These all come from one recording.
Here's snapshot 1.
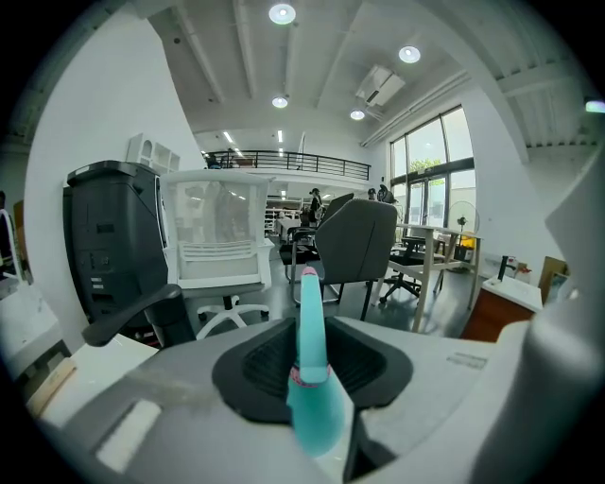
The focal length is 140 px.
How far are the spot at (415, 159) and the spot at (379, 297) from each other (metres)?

4.68 m.

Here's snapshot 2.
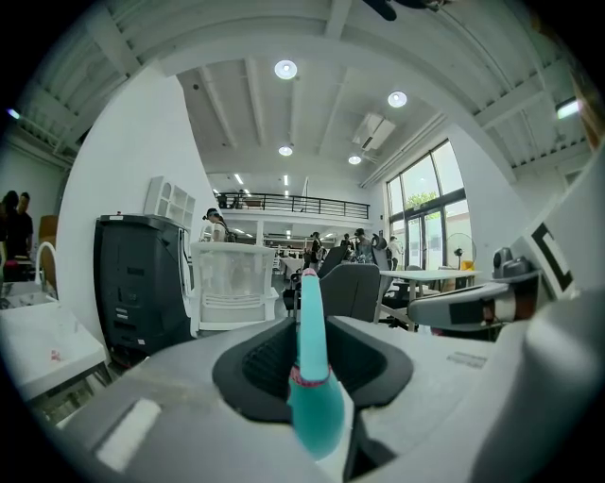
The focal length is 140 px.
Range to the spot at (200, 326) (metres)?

0.58 m.

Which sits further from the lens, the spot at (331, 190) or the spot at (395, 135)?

The spot at (331, 190).

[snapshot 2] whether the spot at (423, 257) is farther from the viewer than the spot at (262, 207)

No.

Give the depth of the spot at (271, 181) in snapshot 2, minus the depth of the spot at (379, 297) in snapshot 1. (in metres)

5.23 m.

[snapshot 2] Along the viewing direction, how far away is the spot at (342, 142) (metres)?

4.60 m.

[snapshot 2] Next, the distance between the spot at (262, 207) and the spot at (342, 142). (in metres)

4.06 m.

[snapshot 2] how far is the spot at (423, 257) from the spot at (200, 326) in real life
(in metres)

5.00 m.

